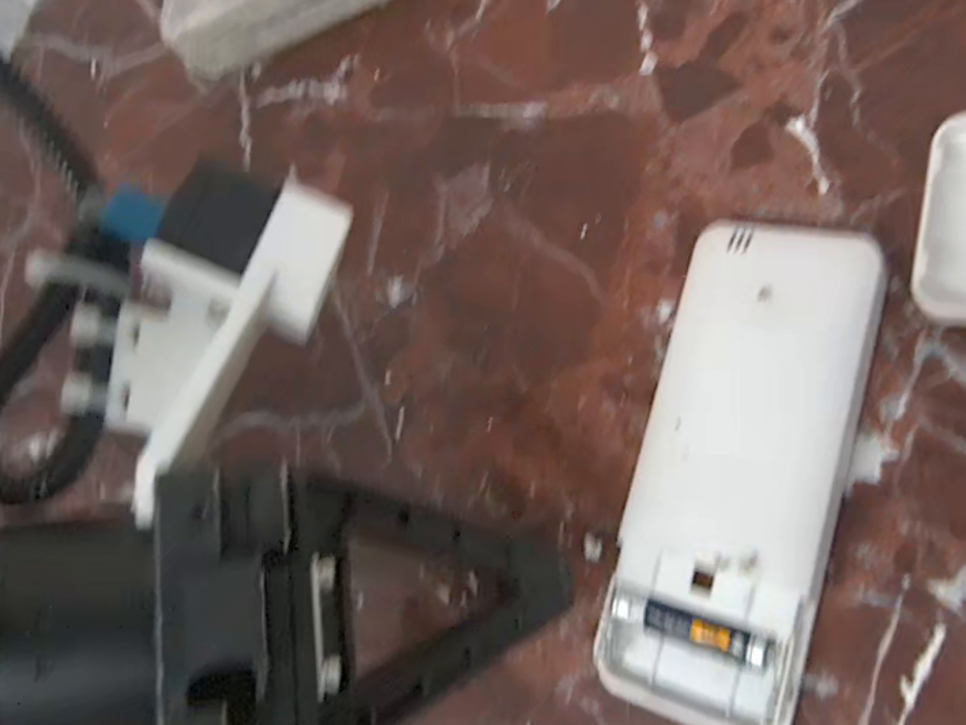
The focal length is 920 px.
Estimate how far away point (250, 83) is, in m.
0.45
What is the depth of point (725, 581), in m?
0.24
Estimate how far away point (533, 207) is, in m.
0.33
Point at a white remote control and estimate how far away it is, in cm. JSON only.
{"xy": [762, 378], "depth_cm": 25.3}
